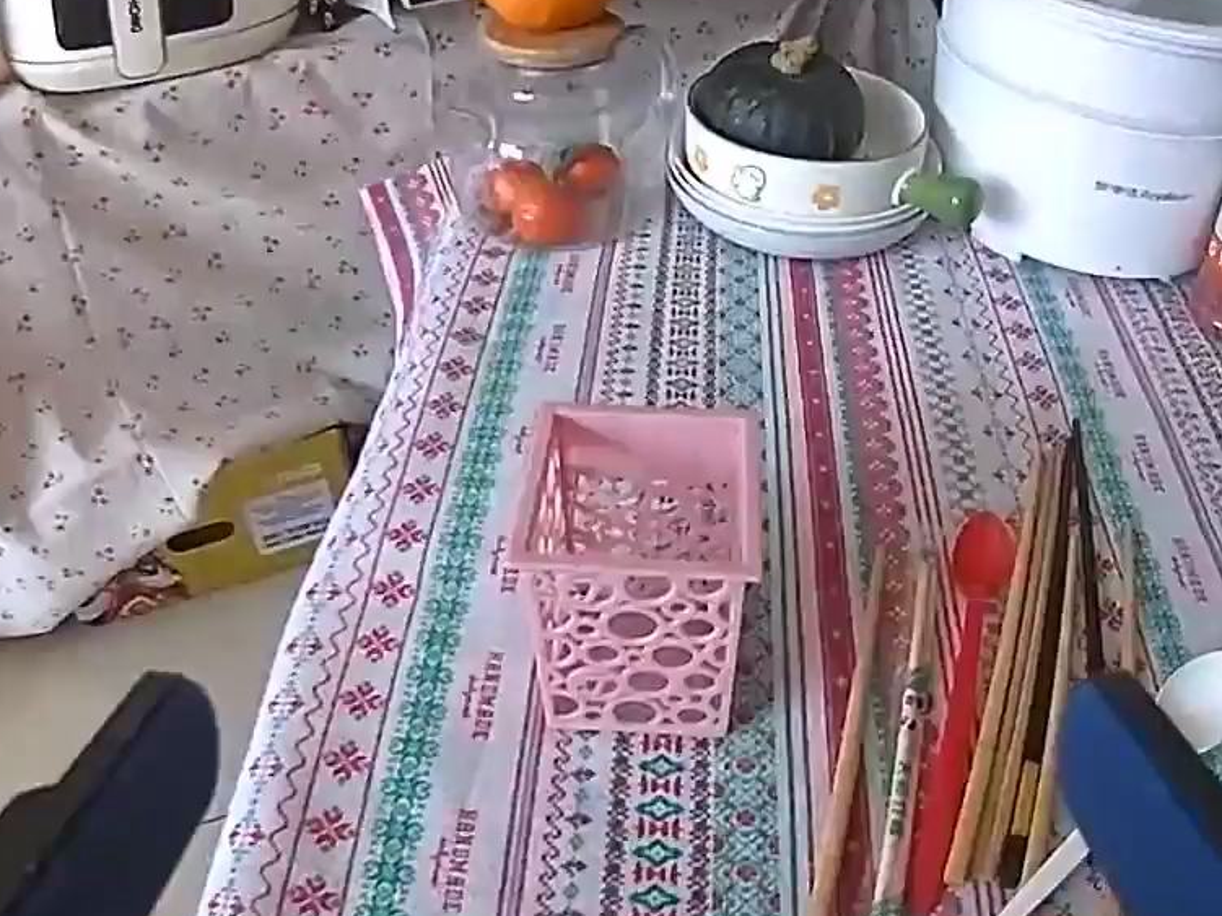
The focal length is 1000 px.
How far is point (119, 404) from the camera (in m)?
0.685
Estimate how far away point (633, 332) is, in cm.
53.8
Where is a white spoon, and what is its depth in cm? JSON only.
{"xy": [1206, 695], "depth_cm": 34.0}
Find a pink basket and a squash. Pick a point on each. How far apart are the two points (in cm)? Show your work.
Pink basket: pixel (637, 518), depth: about 37.5 cm
Squash: pixel (780, 100), depth: about 55.1 cm
Difference across the image: about 23.1 cm
Depth difference = 55.1 - 37.5 = 17.6 cm
Distance = sqrt(difference across the image^2 + depth difference^2) = sqrt(23.1^2 + 17.6^2) = 29.0 cm
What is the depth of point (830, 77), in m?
0.563
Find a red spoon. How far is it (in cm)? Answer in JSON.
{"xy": [980, 562], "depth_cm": 41.1}
